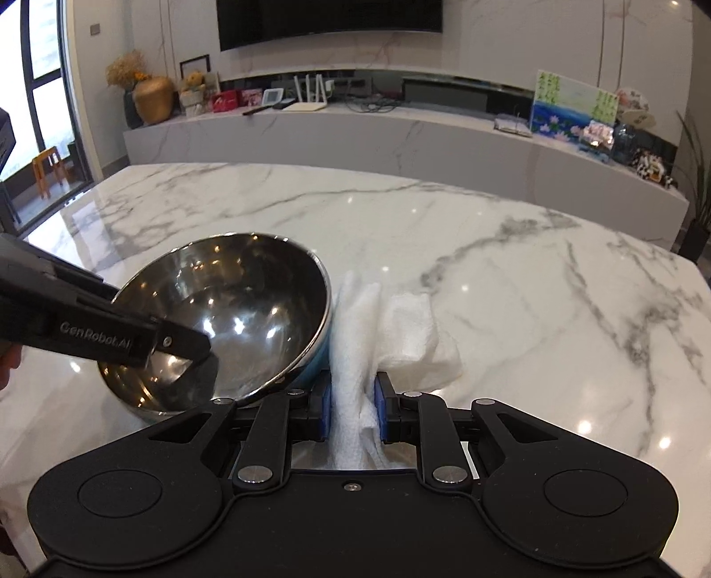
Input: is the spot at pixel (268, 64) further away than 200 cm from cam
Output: No
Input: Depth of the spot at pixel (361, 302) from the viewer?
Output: 15.4 cm
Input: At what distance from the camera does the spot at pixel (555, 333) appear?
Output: 22.8 cm
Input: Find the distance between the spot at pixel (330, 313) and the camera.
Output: 13.9 cm
